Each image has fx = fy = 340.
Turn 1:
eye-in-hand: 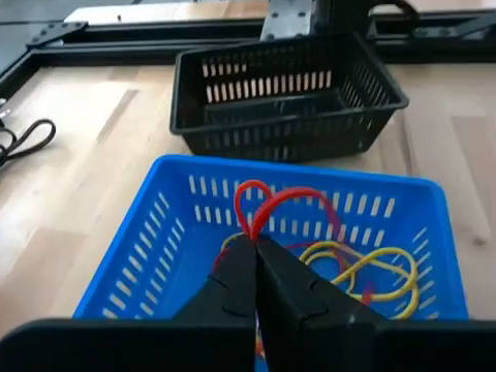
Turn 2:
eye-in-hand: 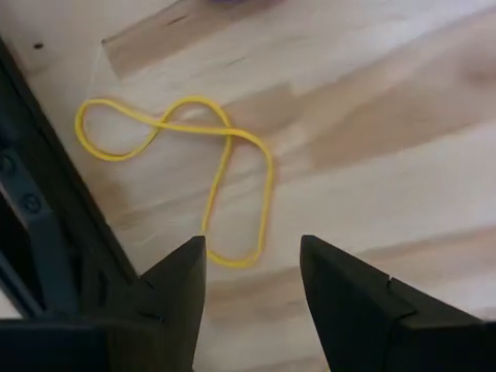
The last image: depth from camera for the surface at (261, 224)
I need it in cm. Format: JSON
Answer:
{"result_cm": 15.9}
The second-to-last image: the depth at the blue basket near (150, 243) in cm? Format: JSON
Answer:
{"result_cm": 18.1}
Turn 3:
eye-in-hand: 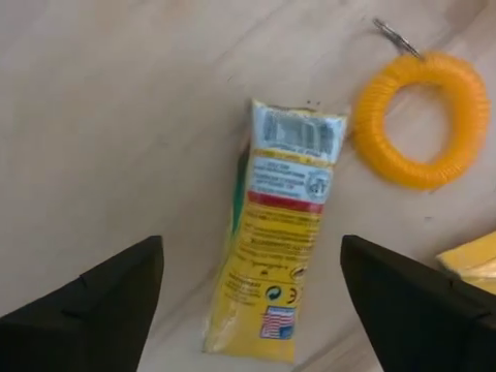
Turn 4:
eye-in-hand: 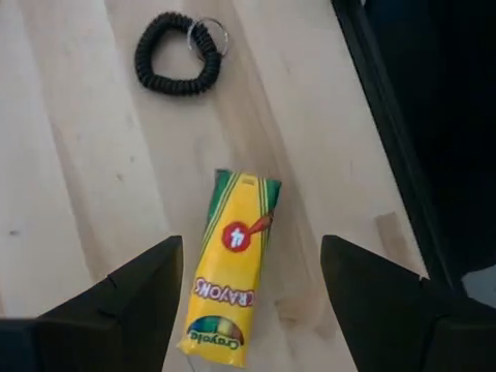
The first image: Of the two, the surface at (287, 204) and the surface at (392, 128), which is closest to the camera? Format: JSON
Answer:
{"result": "surface at (287, 204)"}
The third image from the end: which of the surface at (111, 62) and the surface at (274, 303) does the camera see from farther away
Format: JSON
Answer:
{"result": "surface at (274, 303)"}
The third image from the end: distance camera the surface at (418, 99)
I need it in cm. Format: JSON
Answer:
{"result_cm": 12.9}
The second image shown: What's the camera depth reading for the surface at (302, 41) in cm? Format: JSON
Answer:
{"result_cm": 12.5}
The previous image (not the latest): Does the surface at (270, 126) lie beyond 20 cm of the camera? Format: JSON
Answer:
{"result": false}
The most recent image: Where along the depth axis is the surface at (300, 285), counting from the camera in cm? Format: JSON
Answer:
{"result_cm": 19.4}
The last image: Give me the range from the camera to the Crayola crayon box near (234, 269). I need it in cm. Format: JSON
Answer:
{"result_cm": 16.5}
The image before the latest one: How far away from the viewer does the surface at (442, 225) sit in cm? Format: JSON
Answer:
{"result_cm": 14.1}
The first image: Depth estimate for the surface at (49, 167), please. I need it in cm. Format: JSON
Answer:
{"result_cm": 28.2}
